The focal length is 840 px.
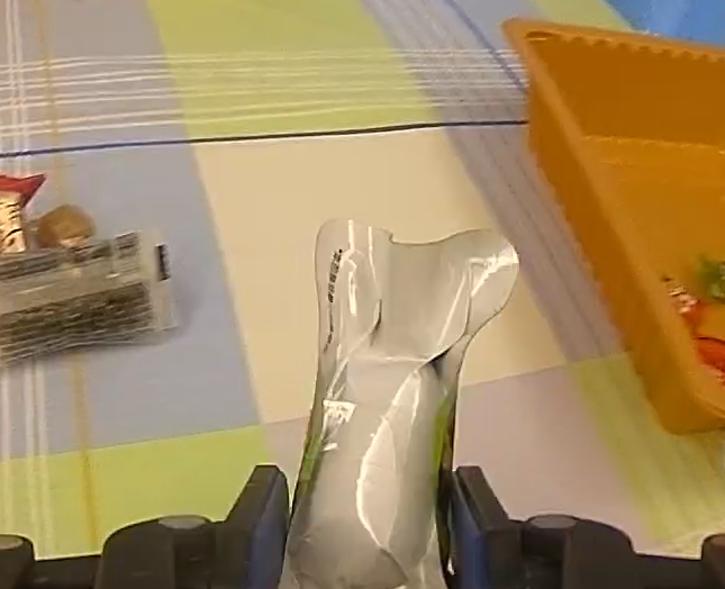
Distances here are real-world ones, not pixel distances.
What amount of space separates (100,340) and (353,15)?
12.61 inches

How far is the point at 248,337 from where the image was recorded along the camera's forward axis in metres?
0.364

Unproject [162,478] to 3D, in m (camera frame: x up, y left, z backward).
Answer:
(-0.070, 0.076, -0.310)

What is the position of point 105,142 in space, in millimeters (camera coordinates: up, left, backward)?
(80, 136, -425)

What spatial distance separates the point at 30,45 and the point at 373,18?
233mm

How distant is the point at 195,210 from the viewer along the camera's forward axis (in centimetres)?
40.6

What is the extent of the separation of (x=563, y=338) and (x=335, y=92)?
0.205 metres

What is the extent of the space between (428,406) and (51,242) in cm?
26.3

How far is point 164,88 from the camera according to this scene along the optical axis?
461 millimetres

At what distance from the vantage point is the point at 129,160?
0.419m

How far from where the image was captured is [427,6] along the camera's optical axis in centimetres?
58.9

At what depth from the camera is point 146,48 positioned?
19.13 inches

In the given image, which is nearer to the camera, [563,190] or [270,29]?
[563,190]

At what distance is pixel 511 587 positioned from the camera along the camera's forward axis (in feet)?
0.330

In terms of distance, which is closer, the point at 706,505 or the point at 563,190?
the point at 706,505

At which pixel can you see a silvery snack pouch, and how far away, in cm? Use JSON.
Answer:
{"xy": [381, 402], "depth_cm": 15.0}

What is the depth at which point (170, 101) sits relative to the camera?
0.455 m

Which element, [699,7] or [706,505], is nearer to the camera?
[706,505]
